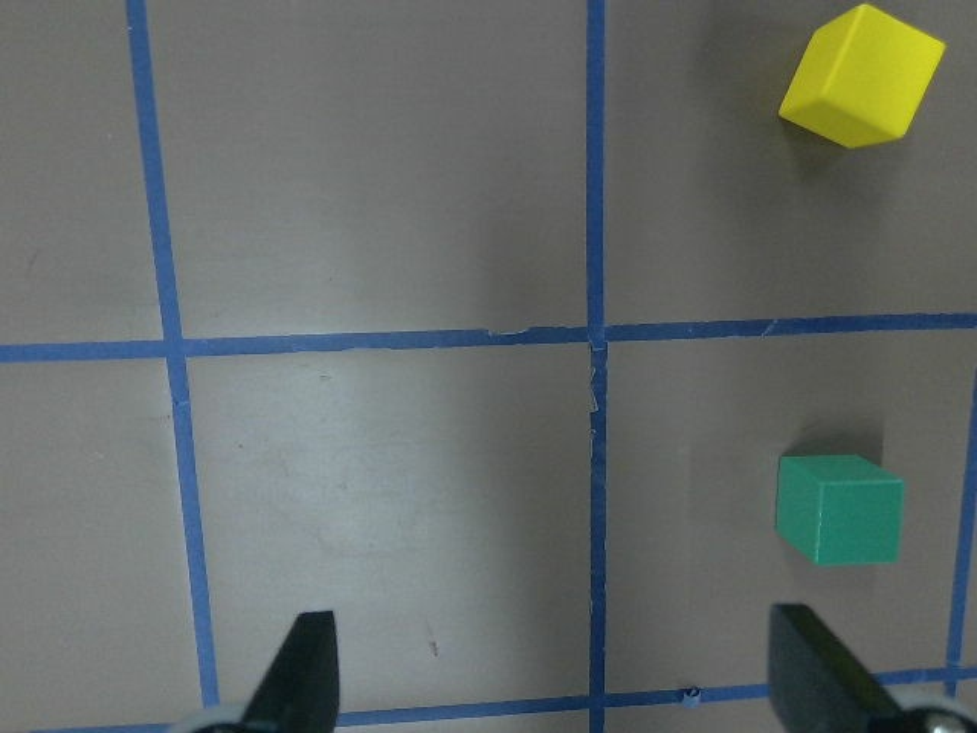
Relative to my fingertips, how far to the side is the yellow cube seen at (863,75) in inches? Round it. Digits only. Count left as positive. -7
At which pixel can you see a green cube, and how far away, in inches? (838,507), 15 inches
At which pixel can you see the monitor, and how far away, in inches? No monitor visible
